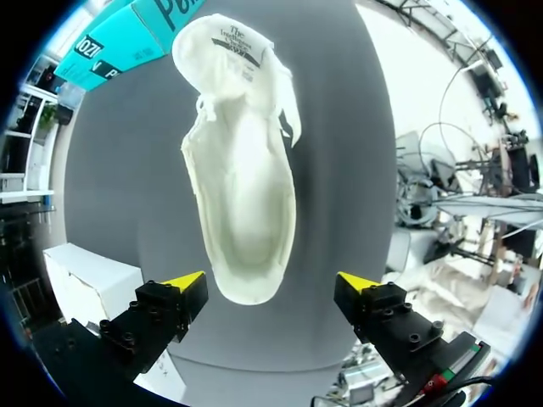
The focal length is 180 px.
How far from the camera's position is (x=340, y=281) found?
0.100 meters

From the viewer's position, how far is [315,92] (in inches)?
8.32

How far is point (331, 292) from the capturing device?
23.1 cm

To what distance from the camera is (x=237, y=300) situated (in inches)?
4.13

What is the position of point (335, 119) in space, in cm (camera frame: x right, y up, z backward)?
(8.8, 12.1, -21.5)

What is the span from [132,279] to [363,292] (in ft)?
0.961

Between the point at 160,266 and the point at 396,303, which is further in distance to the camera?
the point at 160,266

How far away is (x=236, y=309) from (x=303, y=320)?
10.3cm

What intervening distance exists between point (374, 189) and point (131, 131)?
38.9 cm

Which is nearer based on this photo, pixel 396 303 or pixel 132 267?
pixel 396 303

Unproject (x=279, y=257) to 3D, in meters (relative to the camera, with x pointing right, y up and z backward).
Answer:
(0.006, -0.039, -0.137)

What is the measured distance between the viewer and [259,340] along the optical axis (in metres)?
0.233

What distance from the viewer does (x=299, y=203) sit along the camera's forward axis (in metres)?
0.220

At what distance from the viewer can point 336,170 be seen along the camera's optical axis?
22.0 cm

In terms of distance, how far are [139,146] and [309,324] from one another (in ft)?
1.254

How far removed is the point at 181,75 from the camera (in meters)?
0.202

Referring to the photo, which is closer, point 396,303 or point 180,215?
point 396,303
